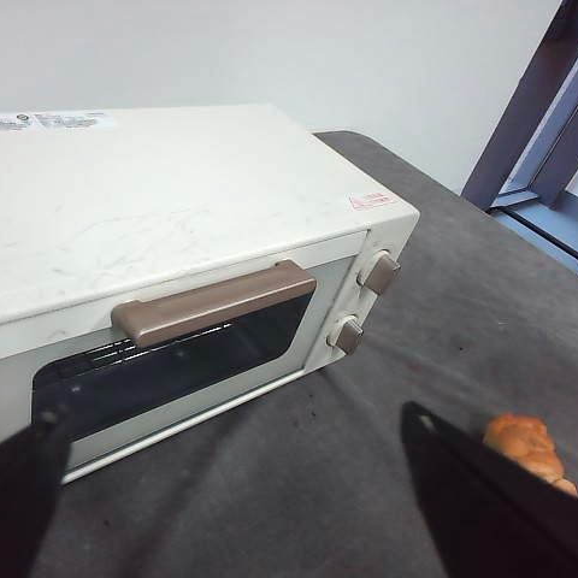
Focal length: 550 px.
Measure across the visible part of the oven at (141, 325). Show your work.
Actual size ≈ 26.7 cm
Endpoints: (133, 110), (147, 446)
Size in the image = √((147 - 133)² + (446 - 110)²) = 336 px
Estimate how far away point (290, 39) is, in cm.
89.1
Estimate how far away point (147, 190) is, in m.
0.363
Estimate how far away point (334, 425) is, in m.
0.520
